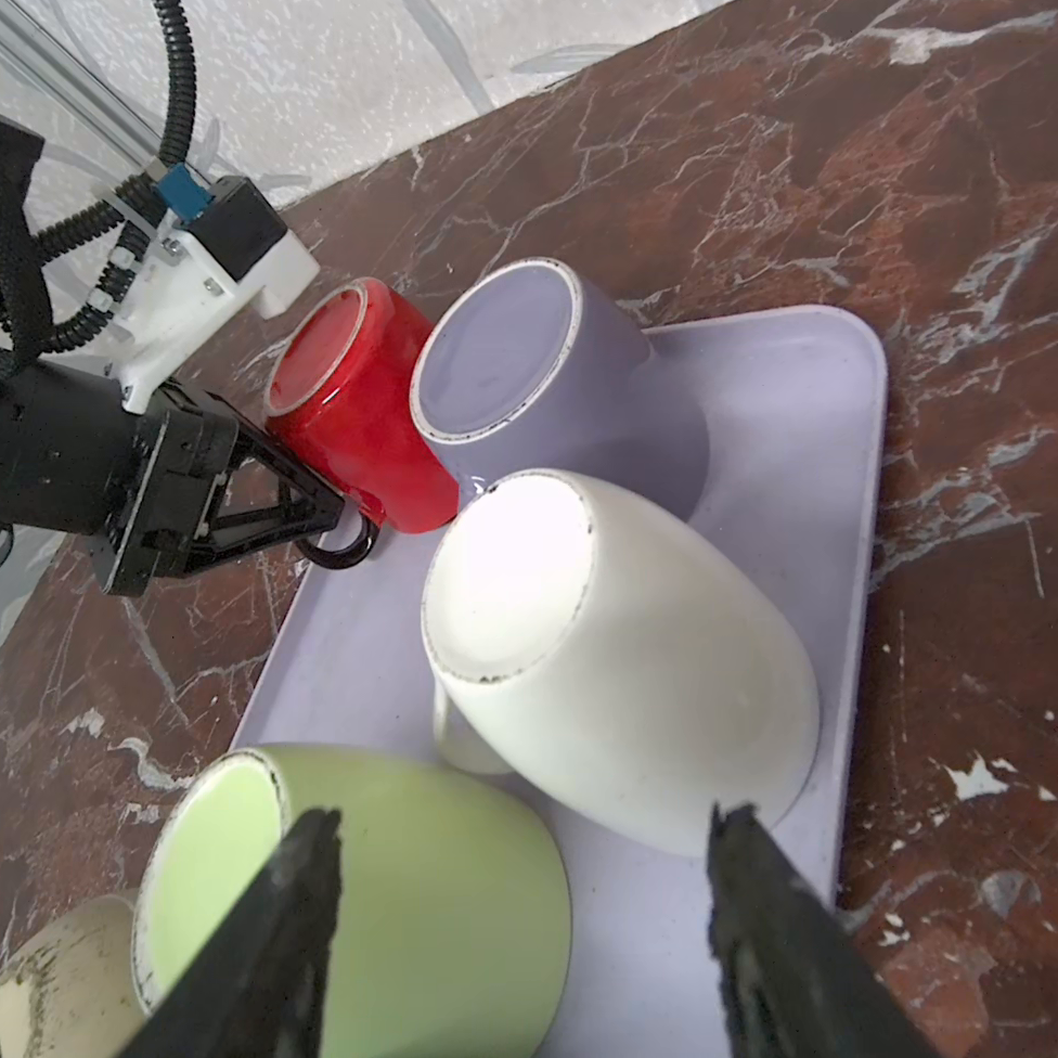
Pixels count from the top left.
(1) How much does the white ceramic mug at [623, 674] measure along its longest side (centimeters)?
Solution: It's about 11.8 centimetres long.
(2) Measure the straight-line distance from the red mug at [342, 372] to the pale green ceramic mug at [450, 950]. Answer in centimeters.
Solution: Straight line: 19.2 centimetres.
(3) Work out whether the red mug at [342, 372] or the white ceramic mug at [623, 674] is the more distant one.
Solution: The red mug is further away.
